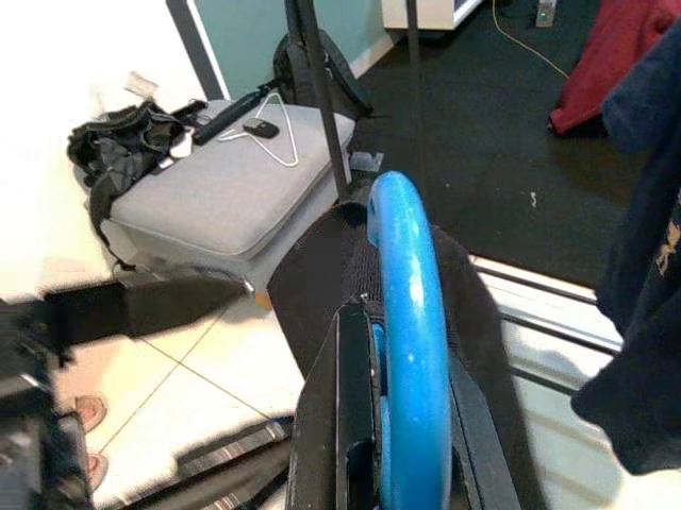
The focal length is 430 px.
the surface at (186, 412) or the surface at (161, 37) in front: the surface at (186, 412)
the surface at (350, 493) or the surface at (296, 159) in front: the surface at (350, 493)
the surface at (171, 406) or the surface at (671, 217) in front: the surface at (671, 217)
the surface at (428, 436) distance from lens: 5.9 centimetres
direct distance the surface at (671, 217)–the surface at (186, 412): 102.4 centimetres
